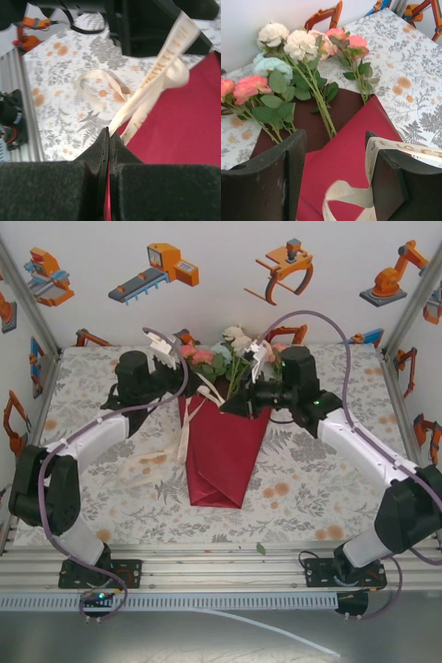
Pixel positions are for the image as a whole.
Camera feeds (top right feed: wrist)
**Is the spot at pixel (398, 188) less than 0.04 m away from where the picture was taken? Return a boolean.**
False

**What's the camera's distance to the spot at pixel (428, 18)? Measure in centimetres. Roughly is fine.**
68

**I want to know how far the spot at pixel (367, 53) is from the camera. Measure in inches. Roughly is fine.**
19

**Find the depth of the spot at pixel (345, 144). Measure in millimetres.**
326

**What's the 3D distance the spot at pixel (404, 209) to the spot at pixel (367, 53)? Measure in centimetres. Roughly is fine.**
45

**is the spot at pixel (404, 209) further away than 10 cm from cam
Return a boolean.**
False

